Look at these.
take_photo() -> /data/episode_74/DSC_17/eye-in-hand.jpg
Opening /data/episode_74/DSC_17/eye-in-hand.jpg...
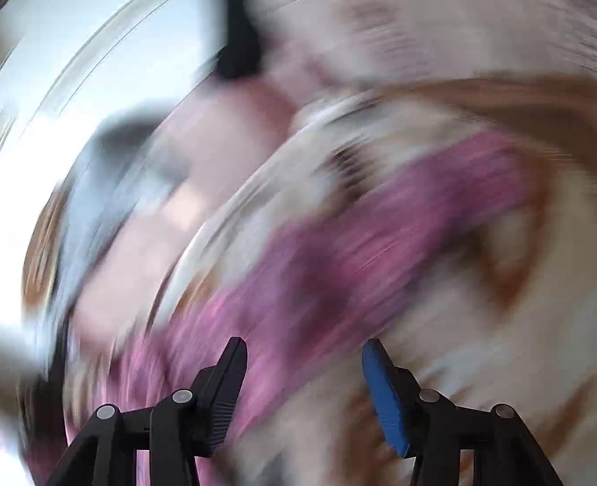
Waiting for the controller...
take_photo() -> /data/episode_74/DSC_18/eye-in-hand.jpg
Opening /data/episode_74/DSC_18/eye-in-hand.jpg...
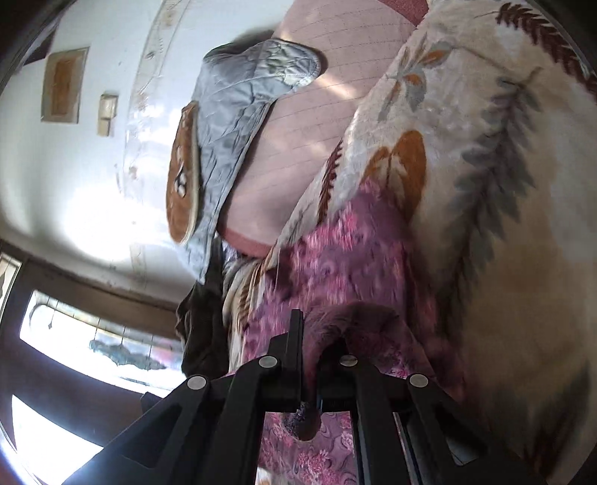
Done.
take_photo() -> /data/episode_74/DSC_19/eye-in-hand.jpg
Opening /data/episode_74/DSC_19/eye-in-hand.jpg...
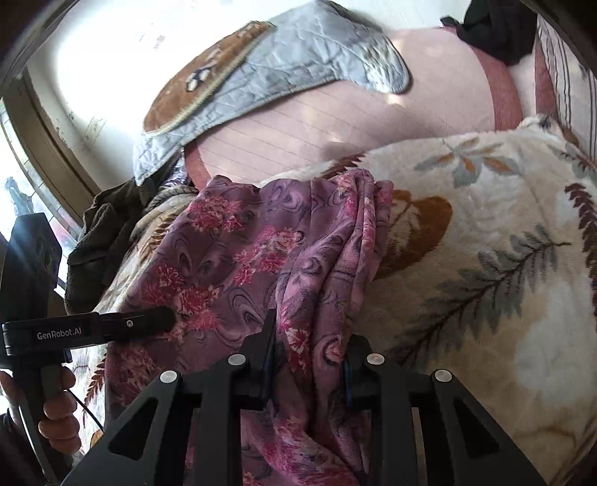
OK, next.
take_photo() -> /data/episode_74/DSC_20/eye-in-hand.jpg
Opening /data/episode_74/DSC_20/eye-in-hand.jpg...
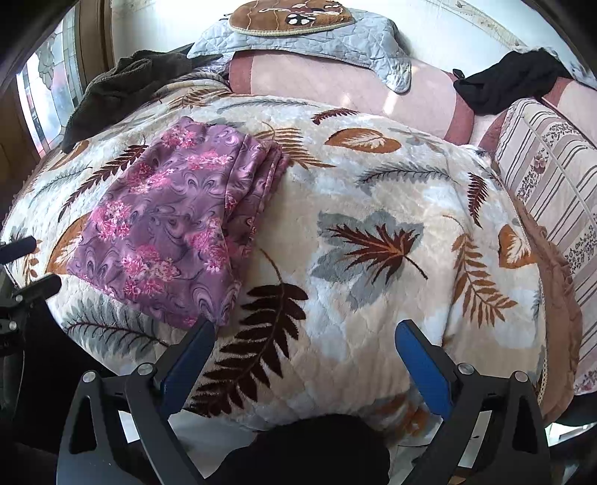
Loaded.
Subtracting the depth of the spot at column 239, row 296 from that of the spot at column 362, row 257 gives 35 mm.
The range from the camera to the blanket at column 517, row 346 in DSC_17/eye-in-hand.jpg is 96 mm.
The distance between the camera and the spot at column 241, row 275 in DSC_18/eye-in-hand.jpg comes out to 626 mm.
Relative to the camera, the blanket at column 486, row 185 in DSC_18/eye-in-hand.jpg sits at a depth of 116 mm.
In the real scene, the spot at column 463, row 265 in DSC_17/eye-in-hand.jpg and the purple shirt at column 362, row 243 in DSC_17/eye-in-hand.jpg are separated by 69 mm, point to point.
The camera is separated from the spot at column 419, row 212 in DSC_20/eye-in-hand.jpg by 280 mm.
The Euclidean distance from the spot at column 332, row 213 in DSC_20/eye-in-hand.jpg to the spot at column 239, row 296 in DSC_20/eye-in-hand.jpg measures 140 mm.
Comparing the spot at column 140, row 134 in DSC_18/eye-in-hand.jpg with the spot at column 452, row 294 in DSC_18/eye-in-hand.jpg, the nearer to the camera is the spot at column 452, row 294 in DSC_18/eye-in-hand.jpg.
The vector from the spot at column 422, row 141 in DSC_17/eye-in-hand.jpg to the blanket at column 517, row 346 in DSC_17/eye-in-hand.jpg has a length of 199 mm.
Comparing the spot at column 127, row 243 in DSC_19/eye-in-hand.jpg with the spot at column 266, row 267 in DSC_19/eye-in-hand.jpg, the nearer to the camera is the spot at column 266, row 267 in DSC_19/eye-in-hand.jpg.
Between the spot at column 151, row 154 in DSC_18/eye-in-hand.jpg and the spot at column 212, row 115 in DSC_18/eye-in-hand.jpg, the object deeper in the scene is the spot at column 151, row 154 in DSC_18/eye-in-hand.jpg.
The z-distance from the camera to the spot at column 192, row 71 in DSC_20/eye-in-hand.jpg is 477 mm.
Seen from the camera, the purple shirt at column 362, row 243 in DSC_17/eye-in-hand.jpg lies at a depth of 181 mm.
